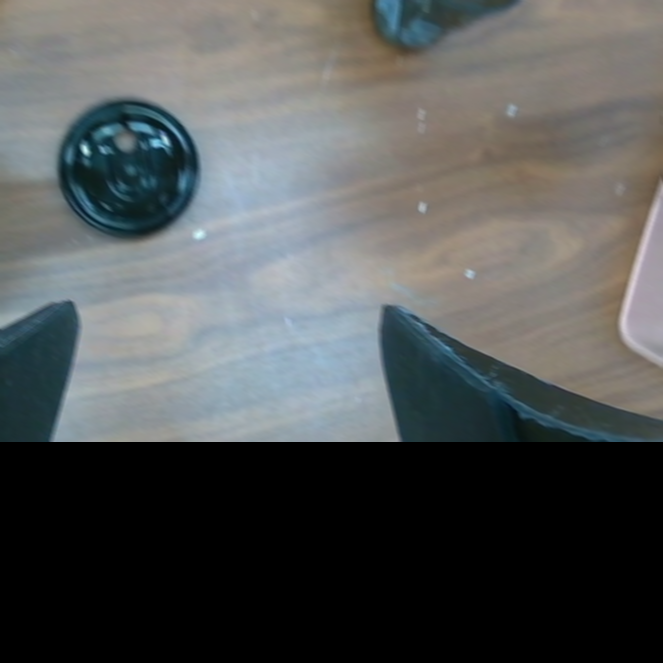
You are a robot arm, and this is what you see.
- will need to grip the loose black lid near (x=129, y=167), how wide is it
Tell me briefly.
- roughly 0.088 m
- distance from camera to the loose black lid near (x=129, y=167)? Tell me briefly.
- 0.352 m.
